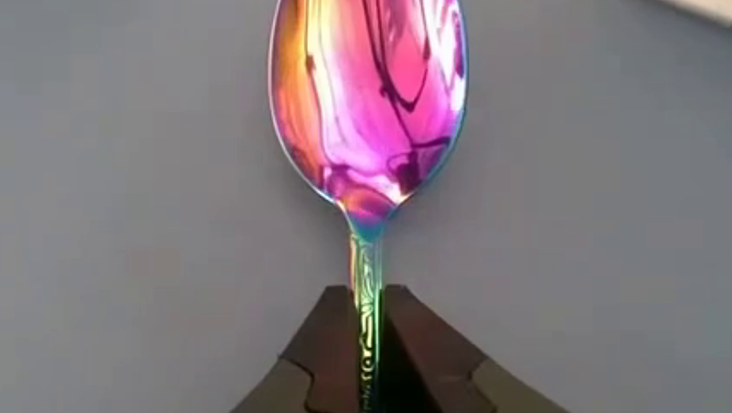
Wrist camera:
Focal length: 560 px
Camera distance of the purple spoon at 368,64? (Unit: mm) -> 117 mm
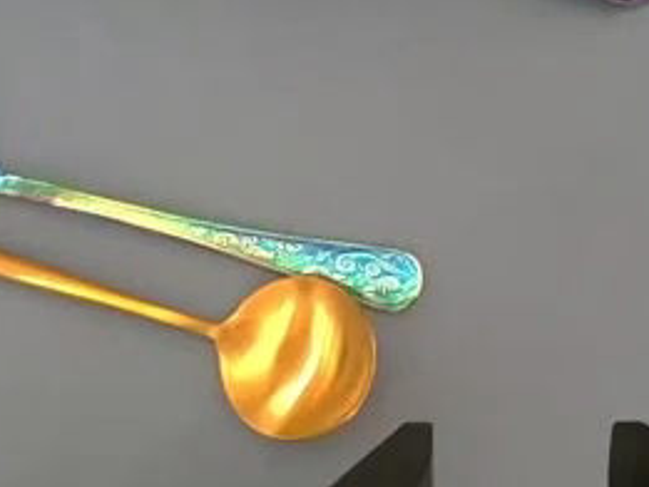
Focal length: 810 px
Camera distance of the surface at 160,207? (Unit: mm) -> 266 mm
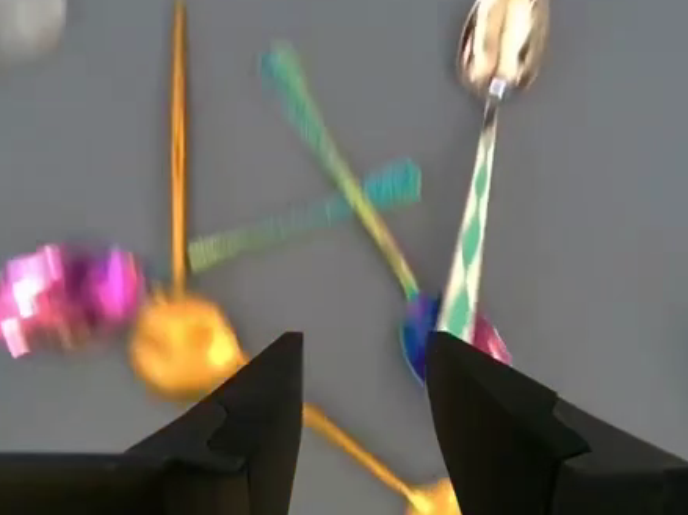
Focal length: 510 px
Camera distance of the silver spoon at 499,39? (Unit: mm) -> 250 mm
